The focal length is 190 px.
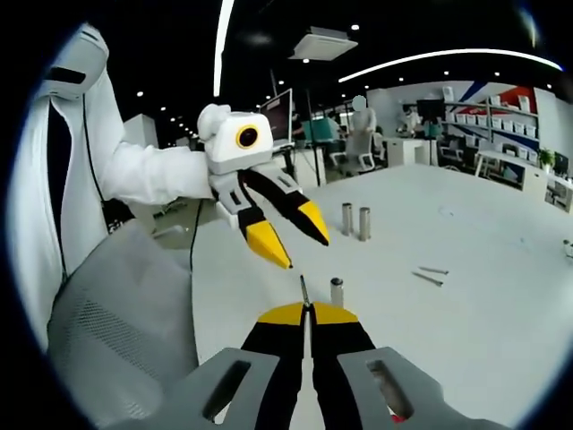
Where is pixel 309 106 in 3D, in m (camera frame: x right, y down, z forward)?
(0.119, -1.168, 1.710)

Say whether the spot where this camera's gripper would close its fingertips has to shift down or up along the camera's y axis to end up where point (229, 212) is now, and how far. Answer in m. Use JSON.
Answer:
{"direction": "up", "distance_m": 0.068}

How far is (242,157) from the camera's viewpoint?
196mm

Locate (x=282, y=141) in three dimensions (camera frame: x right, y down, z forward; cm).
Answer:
(-6.4, -32.8, 75.7)

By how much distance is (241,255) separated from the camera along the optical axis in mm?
374

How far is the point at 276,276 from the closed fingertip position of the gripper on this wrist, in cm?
18.3

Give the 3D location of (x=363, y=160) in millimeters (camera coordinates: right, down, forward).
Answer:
(903, -802, 2402)

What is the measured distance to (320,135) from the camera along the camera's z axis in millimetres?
1868

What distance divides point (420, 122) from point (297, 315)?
14.563ft

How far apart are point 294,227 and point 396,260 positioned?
0.249 m

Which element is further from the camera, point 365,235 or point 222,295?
point 365,235

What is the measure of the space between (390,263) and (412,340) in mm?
144

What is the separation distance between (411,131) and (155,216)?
19.613 ft

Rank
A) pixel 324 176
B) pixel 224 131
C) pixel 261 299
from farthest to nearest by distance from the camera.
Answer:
pixel 324 176, pixel 261 299, pixel 224 131

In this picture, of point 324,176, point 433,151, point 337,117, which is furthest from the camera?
point 337,117

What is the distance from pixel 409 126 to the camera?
3.280 metres

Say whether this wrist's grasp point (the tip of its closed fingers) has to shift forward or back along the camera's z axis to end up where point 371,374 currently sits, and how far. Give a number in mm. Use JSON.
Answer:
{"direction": "back", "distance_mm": 83}

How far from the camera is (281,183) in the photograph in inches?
8.28

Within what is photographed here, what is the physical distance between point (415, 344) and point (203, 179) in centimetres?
33.7

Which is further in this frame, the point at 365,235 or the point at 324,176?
the point at 324,176

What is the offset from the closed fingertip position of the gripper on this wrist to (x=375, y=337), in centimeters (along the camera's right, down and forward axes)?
(8.3, 6.9, 4.4)

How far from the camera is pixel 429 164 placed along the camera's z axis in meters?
3.015

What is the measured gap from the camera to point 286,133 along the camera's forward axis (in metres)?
0.729

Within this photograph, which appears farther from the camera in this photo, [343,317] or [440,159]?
[440,159]

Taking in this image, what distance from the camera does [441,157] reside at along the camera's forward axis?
3204 millimetres

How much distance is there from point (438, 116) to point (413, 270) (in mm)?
3989

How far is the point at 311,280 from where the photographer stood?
279 millimetres
